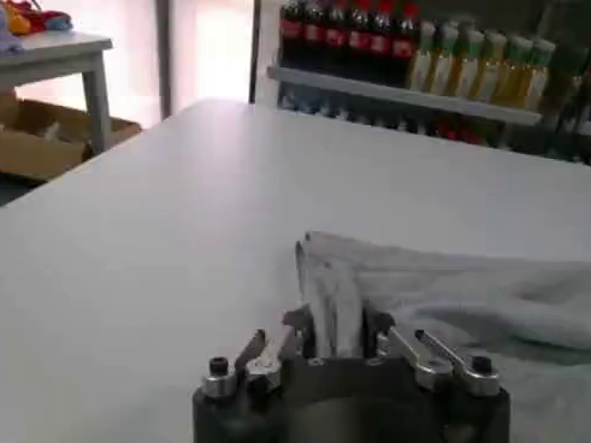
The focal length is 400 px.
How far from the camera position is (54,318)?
0.210 meters

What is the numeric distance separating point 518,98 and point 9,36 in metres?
1.281

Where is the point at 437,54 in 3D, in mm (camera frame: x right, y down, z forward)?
(419, -491, 1152)

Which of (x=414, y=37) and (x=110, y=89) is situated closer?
(x=414, y=37)

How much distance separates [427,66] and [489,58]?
0.586 ft

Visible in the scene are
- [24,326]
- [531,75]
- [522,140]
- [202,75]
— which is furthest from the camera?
[202,75]

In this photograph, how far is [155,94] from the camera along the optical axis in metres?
2.092

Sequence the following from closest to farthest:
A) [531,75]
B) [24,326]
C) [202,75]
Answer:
[24,326] < [531,75] < [202,75]

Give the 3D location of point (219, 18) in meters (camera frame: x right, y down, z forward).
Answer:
(-0.348, -0.937, 1.856)

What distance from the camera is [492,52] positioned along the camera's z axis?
3.714 feet

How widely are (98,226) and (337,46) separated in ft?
3.640

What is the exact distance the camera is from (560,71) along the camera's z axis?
1135 mm

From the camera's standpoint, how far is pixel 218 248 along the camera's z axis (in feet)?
0.916

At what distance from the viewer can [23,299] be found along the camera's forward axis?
21.7 cm

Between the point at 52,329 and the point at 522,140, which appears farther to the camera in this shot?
the point at 522,140

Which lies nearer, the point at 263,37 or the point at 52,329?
the point at 52,329

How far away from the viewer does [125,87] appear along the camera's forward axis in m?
2.156

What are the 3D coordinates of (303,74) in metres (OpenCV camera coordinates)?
(0.027, -0.443, 1.199)

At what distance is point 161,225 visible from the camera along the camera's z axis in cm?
29.3

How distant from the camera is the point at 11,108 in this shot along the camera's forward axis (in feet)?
6.070

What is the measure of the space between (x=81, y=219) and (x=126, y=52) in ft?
6.848

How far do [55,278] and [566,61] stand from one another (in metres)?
1.373

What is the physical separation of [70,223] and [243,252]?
12.2 cm
